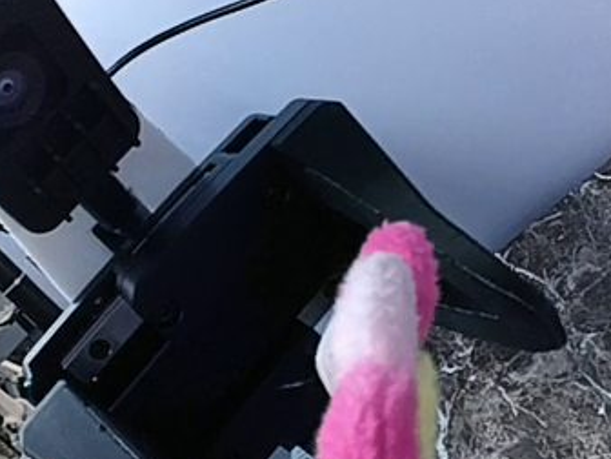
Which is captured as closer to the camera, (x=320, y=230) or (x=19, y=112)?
(x=19, y=112)

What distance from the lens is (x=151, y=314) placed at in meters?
0.15

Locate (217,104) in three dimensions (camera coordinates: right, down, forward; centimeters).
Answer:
(-10.2, -14.2, 70.2)

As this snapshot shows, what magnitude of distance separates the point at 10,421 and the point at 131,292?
4.420 ft

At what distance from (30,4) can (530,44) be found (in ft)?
2.29

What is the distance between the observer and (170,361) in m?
0.15

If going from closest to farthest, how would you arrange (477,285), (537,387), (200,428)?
(477,285)
(200,428)
(537,387)

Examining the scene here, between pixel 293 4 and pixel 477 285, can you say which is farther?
pixel 293 4

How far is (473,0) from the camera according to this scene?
0.68 m

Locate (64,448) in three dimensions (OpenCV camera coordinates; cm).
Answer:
(-5.4, 4.8, 12.6)

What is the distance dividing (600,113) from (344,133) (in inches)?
27.73

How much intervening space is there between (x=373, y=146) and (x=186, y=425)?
0.09m

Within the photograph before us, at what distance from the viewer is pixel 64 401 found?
13.1 cm

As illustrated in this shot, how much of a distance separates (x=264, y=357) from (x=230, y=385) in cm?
1.2

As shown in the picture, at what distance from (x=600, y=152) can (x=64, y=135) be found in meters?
0.77

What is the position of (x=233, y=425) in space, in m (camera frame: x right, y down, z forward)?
(-0.020, 0.052, 0.162)

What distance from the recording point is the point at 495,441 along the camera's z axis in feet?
1.69

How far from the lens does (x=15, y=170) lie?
12.1 centimetres

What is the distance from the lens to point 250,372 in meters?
0.17

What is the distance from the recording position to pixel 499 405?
0.55 meters

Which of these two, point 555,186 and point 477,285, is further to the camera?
point 555,186

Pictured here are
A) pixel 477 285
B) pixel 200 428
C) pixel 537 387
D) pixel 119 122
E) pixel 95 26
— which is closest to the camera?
pixel 477 285

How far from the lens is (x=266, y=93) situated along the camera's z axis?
701mm
